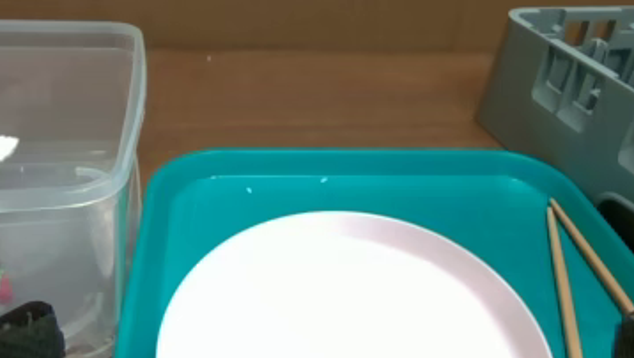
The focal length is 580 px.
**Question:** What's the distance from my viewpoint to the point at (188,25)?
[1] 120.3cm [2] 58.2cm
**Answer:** [2] 58.2cm

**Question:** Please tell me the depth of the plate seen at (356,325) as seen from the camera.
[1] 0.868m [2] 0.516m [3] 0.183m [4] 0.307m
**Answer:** [4] 0.307m

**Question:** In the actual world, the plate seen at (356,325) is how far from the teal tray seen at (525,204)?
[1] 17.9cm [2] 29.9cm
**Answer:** [1] 17.9cm

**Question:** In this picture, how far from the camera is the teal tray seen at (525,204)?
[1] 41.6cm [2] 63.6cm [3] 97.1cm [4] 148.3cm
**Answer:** [1] 41.6cm

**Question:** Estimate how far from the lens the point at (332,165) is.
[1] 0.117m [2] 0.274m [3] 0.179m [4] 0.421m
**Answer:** [4] 0.421m

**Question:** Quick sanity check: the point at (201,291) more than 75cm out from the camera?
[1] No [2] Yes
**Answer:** [1] No

